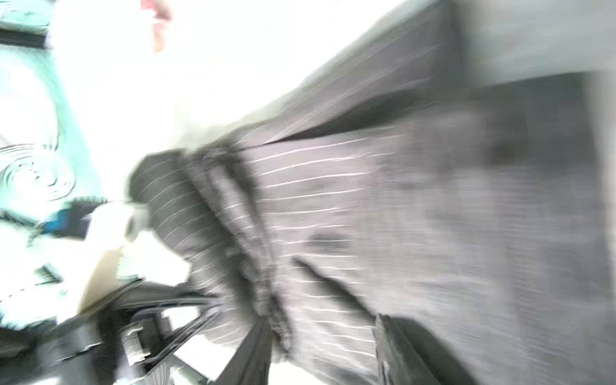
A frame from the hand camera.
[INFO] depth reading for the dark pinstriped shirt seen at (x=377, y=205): 0.158 meters
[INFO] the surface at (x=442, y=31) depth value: 0.118 meters
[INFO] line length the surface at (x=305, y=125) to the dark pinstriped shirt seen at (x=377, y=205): 0.077 meters
